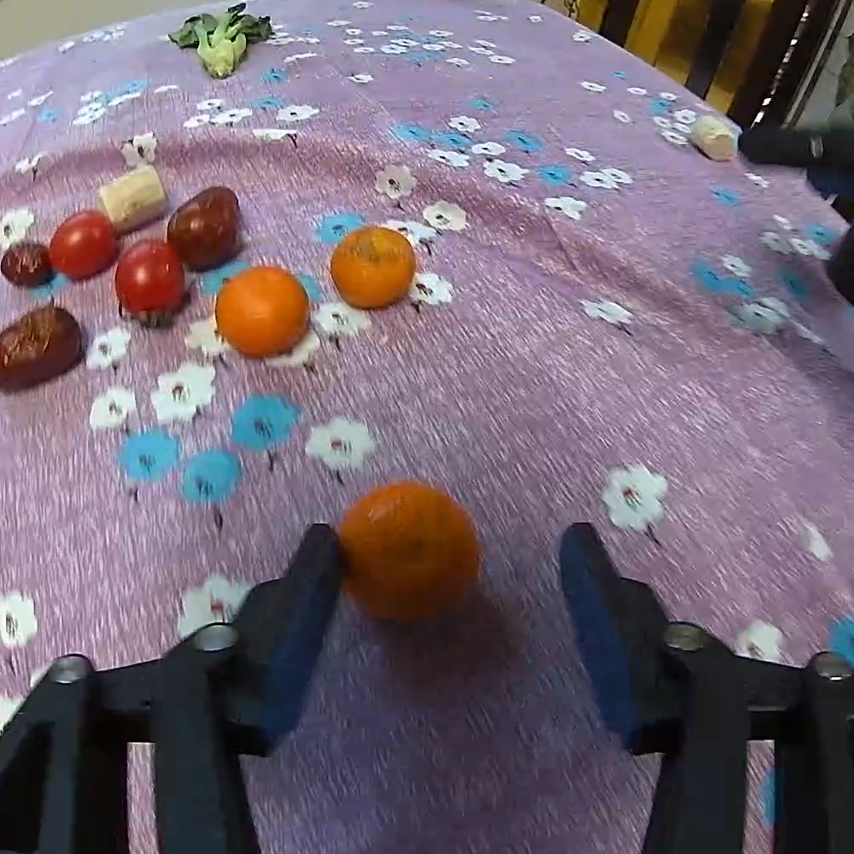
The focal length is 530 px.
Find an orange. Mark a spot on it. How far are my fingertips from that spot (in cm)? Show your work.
Where the fingertips would meet: at (451, 537), depth ≈ 13.1 cm
Orange: at (408, 542), depth ≈ 12.1 cm
Ahead = object depth − fingertip depth = 12.1 − 13.1 = -1.0 cm
Right of the fingertips ≈ -1.0 cm
Down from the fingertips ≈ -0.1 cm
Straight-line distance = √(ahead² + right² + down²) = √((-1.0)² + (-1.0)² + (-0.1)²) = 1.4 cm
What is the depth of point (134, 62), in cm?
35.3
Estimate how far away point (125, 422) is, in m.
0.156
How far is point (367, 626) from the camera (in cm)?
13.4
